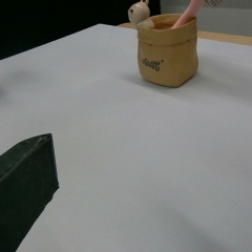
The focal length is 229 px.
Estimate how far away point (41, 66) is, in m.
0.46
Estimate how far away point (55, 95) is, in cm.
34.5
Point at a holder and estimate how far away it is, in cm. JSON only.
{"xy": [168, 49], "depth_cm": 27.5}
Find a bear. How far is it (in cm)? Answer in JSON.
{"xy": [139, 11], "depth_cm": 27.6}
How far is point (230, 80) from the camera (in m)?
0.30
